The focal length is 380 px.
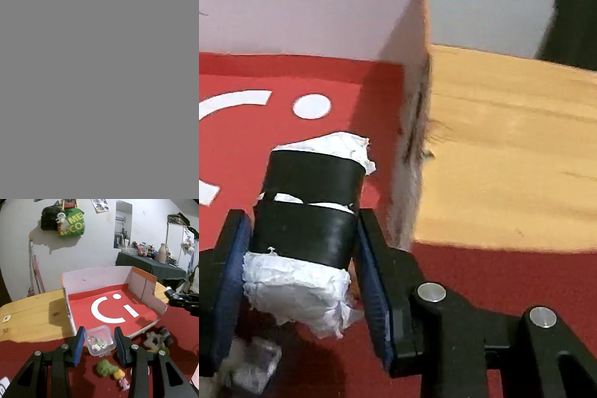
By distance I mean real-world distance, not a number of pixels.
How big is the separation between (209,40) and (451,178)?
0.253m

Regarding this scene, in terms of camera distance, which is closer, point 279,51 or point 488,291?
point 488,291

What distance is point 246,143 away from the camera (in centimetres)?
27.6

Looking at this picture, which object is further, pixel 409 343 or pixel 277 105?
pixel 277 105

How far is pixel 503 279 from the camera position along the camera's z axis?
0.230m

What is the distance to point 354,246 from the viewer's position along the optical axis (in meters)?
0.115

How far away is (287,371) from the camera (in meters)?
0.176

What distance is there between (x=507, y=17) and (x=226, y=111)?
1.198m

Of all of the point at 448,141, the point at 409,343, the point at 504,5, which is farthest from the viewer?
the point at 504,5

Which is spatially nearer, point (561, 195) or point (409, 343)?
point (409, 343)

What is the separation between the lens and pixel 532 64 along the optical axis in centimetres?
39.9

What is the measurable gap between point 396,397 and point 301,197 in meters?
0.125

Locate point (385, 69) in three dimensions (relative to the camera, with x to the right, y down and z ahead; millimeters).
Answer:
(-9, -113, 321)

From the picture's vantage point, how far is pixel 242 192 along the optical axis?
247 millimetres

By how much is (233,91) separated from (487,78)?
10.05 inches

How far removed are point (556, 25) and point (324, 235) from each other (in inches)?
51.98

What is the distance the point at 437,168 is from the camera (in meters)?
0.287

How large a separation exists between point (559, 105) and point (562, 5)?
3.240 feet

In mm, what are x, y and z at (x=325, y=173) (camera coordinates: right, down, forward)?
(-23, -8, 116)

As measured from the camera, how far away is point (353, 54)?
0.312 m

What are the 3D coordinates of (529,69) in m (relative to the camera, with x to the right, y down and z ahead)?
(0.156, -0.136, 0.393)

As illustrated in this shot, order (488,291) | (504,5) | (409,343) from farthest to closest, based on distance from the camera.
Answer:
(504,5)
(488,291)
(409,343)

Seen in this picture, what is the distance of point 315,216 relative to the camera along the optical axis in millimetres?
110
